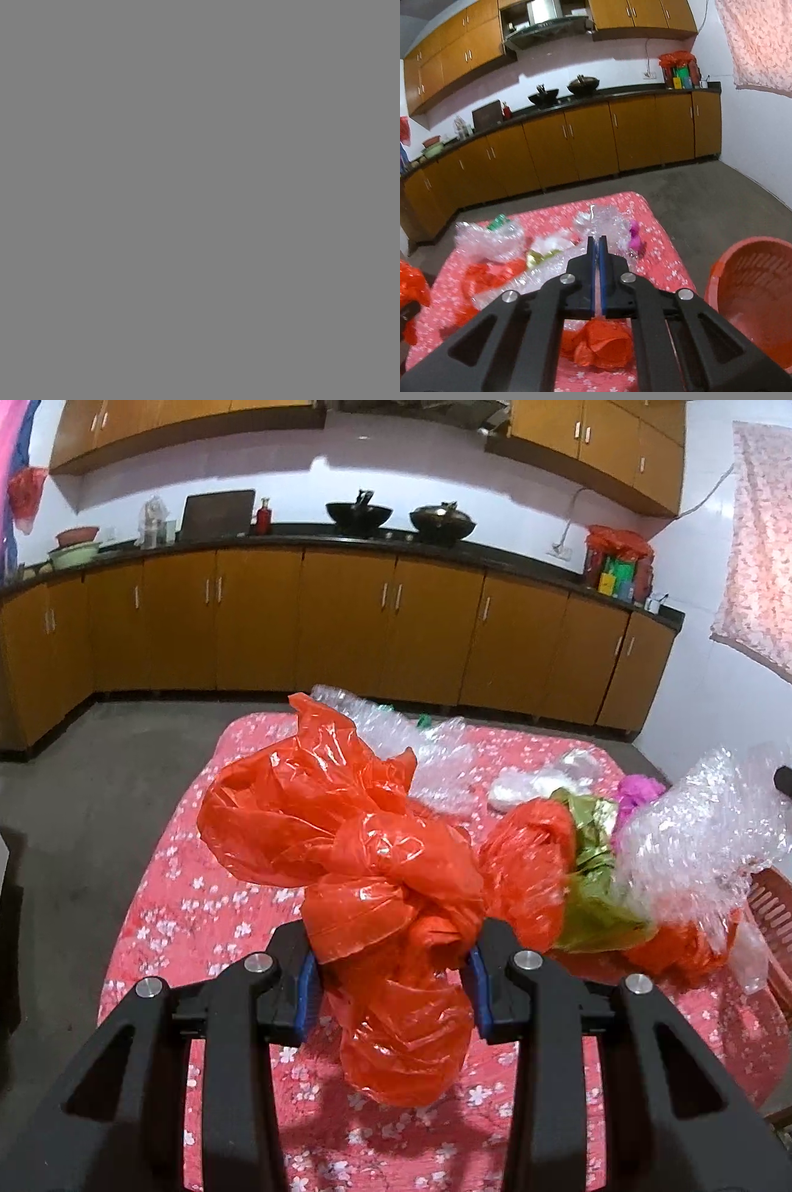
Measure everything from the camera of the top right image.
Q1. So how far away from us is pixel (504,259) in this picture?
A1. 33.6 cm

Q2. What's the distance from my viewpoint to pixel (611,329)?
A2. 14.9 cm

Q3. Less than 80 cm between the lens and pixel (587,38)?
A3. nope

